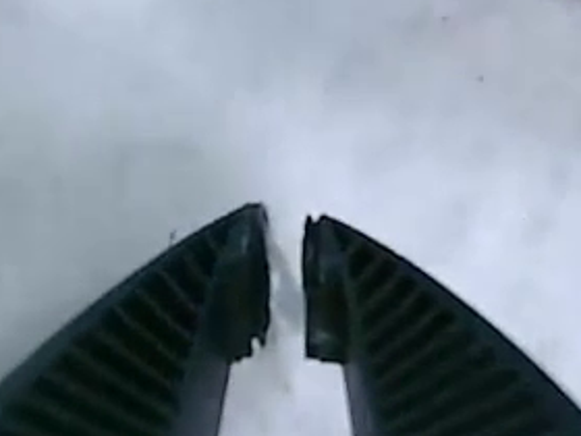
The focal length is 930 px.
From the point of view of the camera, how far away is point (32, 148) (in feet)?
0.473

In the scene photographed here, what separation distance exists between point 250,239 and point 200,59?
0.036 m

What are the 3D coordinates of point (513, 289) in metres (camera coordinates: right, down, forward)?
(0.035, 0.011, 0.147)

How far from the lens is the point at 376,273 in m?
0.120

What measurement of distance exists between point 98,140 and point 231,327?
41 mm

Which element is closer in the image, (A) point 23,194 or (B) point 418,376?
(B) point 418,376

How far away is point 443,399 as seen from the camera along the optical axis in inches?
3.92

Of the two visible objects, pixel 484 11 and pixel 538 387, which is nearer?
pixel 538 387

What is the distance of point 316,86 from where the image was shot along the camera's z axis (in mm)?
148

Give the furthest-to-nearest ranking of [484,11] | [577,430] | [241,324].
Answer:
[484,11], [241,324], [577,430]

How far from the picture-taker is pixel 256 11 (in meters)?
0.149

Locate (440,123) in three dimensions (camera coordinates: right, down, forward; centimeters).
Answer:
(2.4, -1.5, 14.9)

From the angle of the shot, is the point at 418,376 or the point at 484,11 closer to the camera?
the point at 418,376

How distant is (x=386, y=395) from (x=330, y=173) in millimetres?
52

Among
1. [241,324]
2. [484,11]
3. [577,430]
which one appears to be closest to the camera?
[577,430]

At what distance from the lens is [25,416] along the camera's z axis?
3.84 inches

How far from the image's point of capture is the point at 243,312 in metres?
0.126

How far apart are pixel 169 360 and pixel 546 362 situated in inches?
2.62

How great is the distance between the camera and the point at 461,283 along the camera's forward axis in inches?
5.76

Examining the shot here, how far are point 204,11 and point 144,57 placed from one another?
1.2 cm

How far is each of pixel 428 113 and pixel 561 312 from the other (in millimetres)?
38

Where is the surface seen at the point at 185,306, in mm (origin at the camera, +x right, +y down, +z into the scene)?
(-13, 11, 115)

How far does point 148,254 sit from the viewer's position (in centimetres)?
14.4
